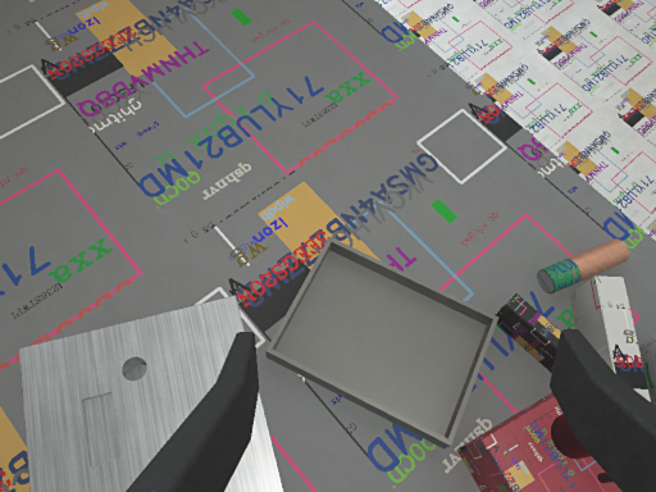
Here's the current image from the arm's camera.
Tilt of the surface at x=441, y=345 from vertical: 90 deg
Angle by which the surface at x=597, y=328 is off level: 90 deg
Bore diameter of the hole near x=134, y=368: 0.5 in
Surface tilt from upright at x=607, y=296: 89 deg
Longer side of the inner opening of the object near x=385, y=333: 4.7 in
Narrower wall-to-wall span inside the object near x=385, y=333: 3.3 in
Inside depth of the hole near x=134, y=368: 0.7 in
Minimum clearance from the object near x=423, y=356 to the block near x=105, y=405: 0.4 in
